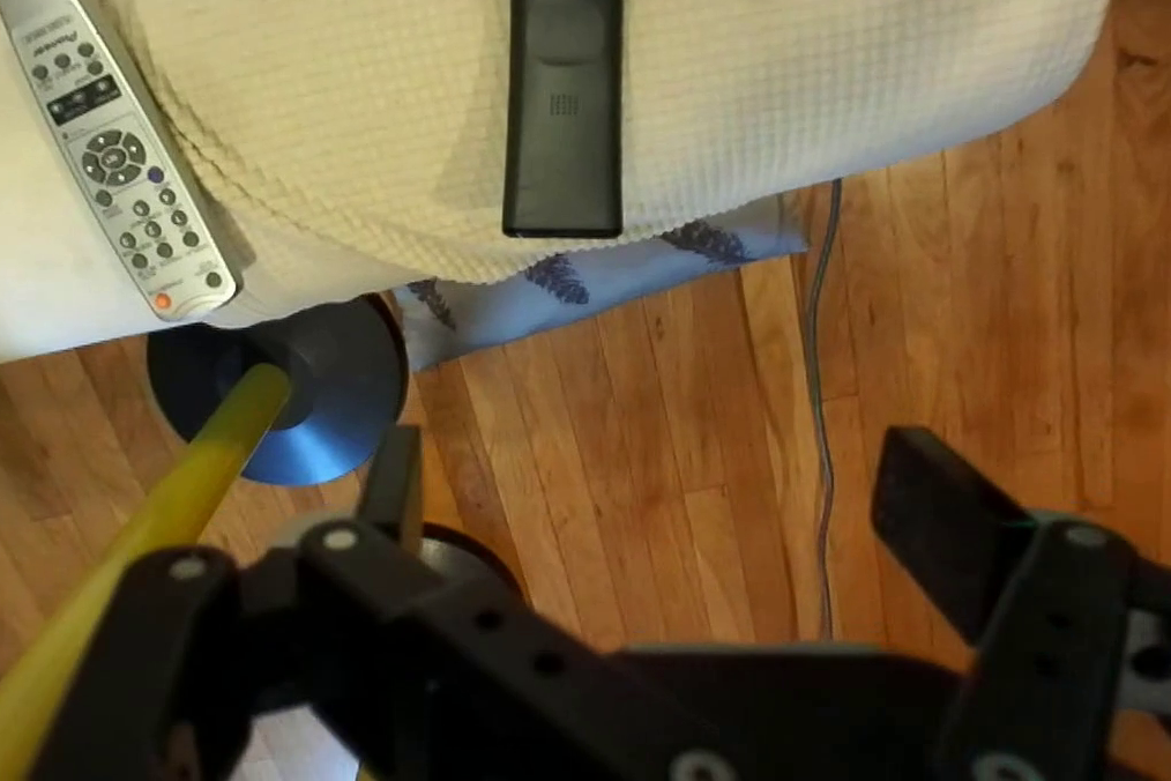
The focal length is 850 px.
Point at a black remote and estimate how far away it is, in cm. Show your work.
Location: (564, 143)
Endpoints: (510, 92), (621, 94)
Size in the image = √((621 - 510)² + (94 - 92)²) = 111 px
True size ≈ 4.7 cm
Depth = focal length · true size / size in the image = 850 · 4.7 / 111 = 36.0 cm
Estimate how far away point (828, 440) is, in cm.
114.6
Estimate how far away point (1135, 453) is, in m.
1.140
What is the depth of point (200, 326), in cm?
111.8
